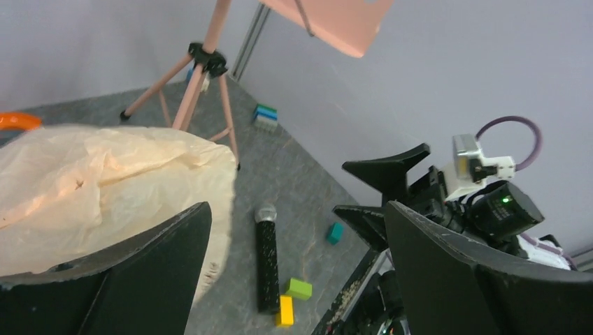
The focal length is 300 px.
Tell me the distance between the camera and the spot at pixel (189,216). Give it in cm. 11.9
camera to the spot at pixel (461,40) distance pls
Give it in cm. 65.9
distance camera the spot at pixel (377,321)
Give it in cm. 63.9
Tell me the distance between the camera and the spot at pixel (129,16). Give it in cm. 61.5
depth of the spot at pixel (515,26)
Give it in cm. 60.1
